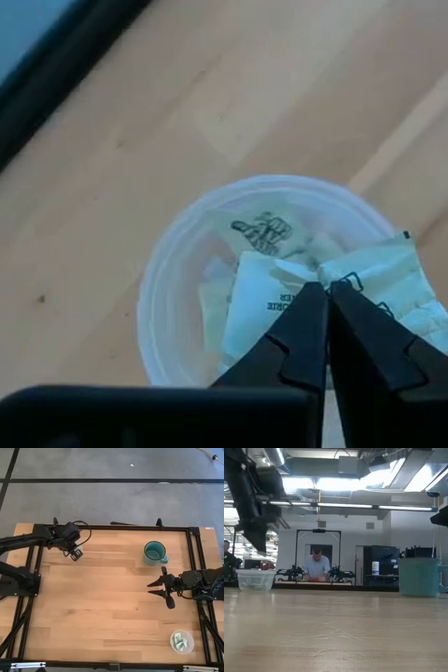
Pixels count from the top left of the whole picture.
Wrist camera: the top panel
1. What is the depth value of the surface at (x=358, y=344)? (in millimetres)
69 mm
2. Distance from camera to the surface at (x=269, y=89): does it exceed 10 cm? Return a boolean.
true
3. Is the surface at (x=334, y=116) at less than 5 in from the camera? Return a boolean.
false
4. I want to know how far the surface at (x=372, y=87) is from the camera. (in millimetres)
215 mm
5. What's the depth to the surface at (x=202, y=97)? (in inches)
9.3 in
